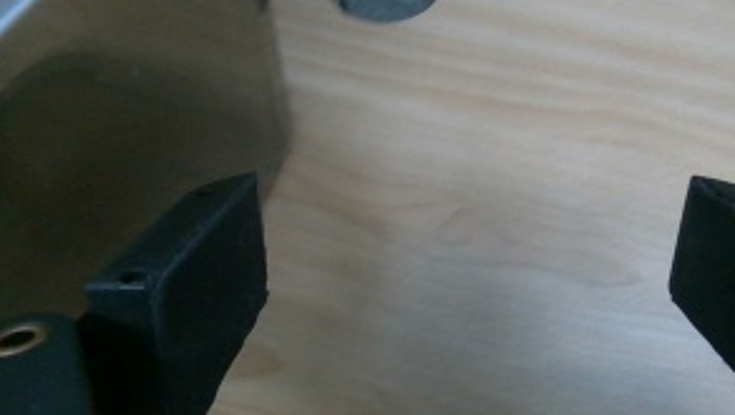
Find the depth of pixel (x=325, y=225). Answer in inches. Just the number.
7.3
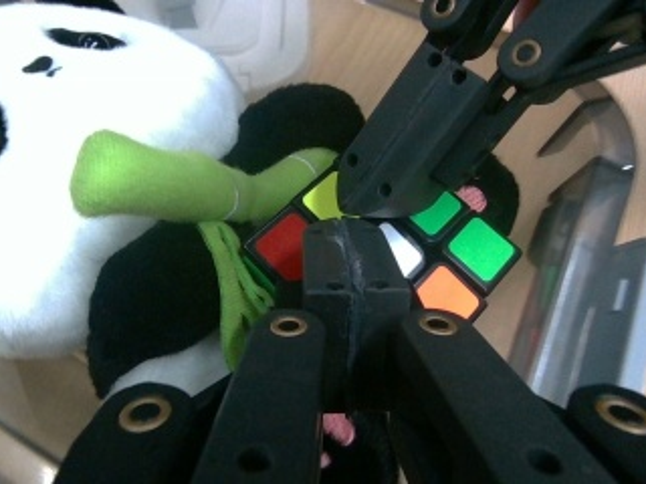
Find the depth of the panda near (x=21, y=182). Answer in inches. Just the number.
4.4
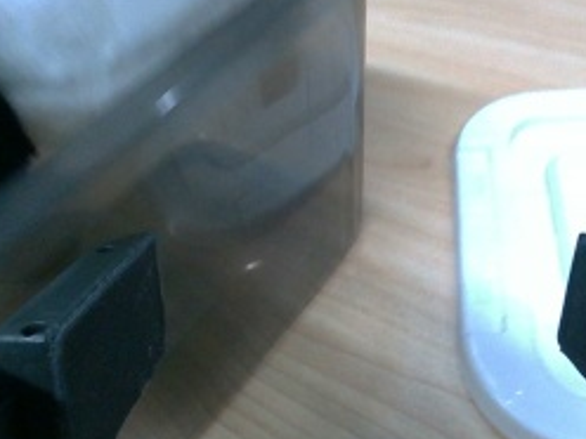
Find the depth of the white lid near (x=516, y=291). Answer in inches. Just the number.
7.3
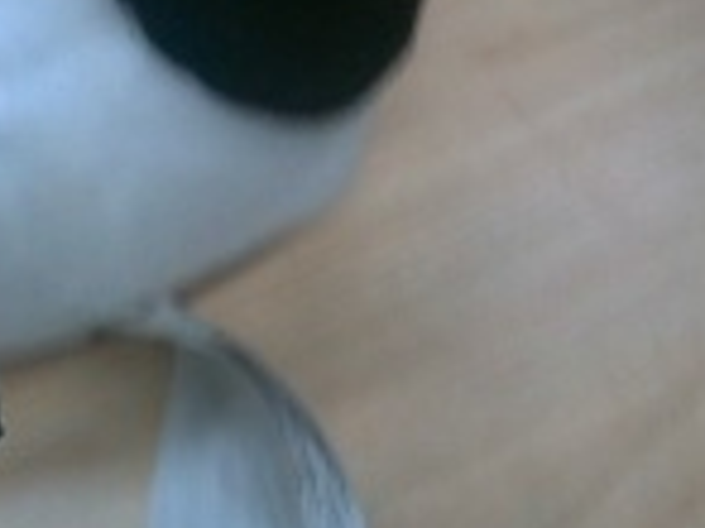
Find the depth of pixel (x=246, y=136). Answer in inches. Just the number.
6.7
